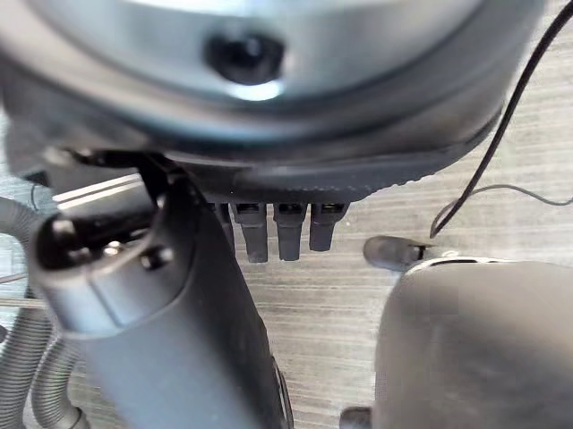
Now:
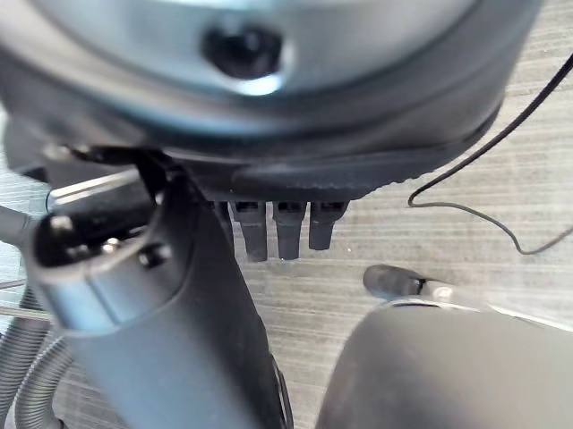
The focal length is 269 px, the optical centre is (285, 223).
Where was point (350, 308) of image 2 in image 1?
[352, 281]
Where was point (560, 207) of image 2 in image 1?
[552, 167]
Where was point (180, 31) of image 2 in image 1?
moved
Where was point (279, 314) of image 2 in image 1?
[281, 291]
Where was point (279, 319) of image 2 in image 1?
[281, 296]
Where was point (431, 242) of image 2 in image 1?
[427, 210]
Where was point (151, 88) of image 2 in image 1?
moved
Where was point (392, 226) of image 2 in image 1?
[389, 197]
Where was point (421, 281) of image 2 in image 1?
[421, 247]
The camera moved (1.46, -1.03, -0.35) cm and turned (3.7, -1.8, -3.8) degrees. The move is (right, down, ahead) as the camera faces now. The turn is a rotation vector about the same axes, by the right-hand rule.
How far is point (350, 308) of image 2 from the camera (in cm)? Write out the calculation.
Match in image 1: (352, 281)
Lens distortion: small
With the camera's turn undone = (352, 281) rotated by (-3.7, 1.8, 3.8) degrees = (358, 305)
Parallax in x = 358 − 350 = 8 px, too small to triangulate
Depth by eye ≈ 60.5 cm
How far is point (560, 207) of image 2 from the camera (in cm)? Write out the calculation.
Match in image 1: (552, 167)
Lens distortion: small
With the camera's turn undone = (552, 167) rotated by (-3.7, 1.8, 3.8) degrees = (569, 202)
Parallax in x = 569 − 560 = 9 px, too small to triangulate
Depth by eye ≈ 48.4 cm
